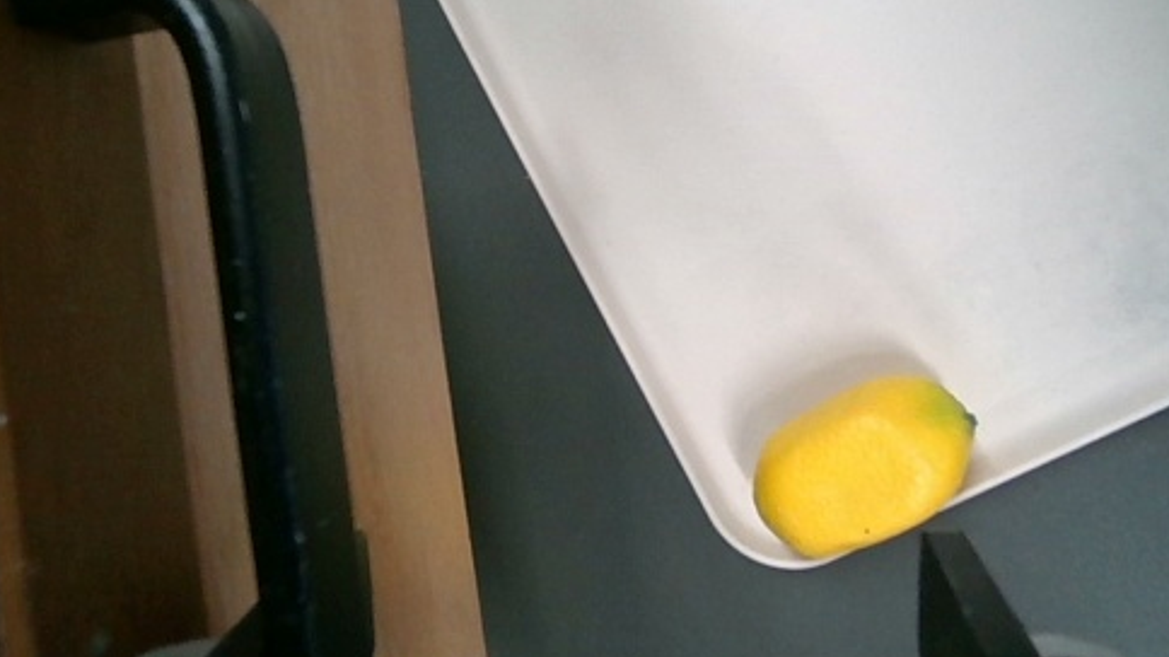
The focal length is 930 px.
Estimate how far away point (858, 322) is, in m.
0.36
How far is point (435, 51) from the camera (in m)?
0.40
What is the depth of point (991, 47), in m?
0.35
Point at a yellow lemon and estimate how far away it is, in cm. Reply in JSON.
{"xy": [861, 464], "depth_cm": 31.9}
